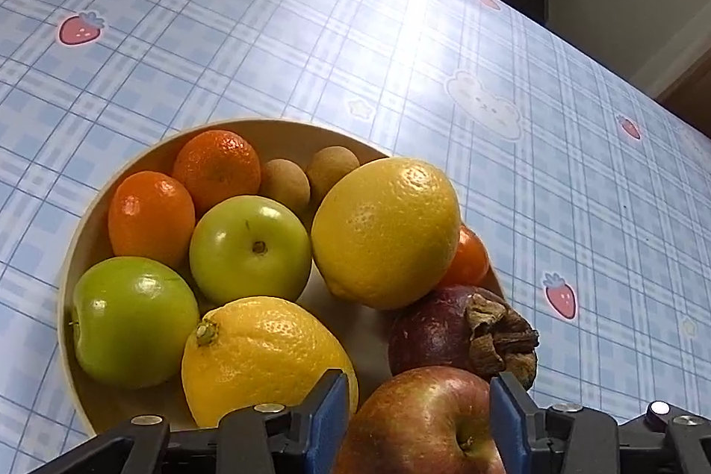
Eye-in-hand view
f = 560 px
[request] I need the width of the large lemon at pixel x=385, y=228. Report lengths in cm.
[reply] 5.6
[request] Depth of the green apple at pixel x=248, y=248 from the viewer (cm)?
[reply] 19.7
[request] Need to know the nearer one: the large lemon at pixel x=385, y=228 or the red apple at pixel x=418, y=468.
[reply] red apple
